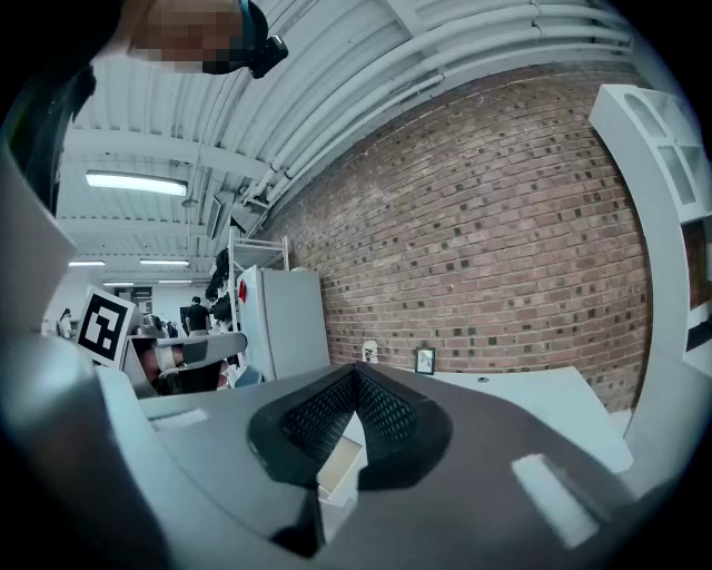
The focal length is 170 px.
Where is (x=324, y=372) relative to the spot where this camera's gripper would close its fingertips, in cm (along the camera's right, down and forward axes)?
(-1.2, 0.4, -1.2)

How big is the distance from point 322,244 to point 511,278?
54.15 inches

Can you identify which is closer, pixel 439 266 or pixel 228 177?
pixel 439 266

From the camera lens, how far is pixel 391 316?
1044 millimetres

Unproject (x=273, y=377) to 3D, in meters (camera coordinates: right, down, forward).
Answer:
(-0.526, 0.626, 0.920)

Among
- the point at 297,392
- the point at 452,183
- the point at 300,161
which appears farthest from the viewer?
the point at 300,161

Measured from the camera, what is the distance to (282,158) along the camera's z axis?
1.219 m

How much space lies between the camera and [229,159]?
127.8 cm

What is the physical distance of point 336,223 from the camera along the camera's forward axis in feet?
4.435

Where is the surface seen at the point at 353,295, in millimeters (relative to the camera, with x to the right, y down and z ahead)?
(-14, 113, 1240)

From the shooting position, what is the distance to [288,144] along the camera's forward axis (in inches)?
43.84

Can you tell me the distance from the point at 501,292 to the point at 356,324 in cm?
93.7

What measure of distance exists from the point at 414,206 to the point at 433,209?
0.121 m

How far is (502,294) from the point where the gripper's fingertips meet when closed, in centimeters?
89.8

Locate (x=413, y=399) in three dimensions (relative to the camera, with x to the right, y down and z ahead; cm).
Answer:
(2.6, 5.2, 6.3)

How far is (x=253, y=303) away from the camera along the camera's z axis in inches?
38.83

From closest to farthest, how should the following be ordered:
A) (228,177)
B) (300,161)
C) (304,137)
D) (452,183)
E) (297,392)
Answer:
(297,392), (452,183), (304,137), (300,161), (228,177)

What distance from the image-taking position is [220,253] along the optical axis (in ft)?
4.075

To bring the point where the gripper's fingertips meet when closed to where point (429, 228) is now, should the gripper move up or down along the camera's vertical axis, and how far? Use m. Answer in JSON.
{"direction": "up", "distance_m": 0.347}

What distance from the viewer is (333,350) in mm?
1391

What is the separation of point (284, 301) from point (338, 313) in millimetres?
448

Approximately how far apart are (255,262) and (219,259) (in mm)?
666

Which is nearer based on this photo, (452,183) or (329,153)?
(452,183)

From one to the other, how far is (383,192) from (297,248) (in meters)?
1.087

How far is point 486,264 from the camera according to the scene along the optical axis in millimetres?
698

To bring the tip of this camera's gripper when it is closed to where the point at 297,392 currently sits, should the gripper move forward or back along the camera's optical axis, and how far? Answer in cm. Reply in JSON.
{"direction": "back", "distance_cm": 3.7}

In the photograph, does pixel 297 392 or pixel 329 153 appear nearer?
pixel 297 392
